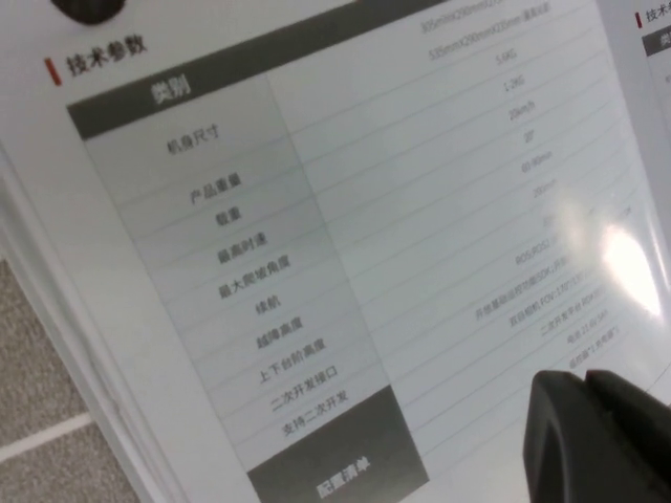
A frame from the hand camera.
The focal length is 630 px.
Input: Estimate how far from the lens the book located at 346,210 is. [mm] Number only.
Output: 167
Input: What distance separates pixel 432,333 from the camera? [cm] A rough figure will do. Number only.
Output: 18
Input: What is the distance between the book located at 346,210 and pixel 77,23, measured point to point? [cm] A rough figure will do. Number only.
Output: 8
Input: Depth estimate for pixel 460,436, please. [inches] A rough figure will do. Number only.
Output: 7
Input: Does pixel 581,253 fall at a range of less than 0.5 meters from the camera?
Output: yes
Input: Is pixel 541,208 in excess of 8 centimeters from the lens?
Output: yes
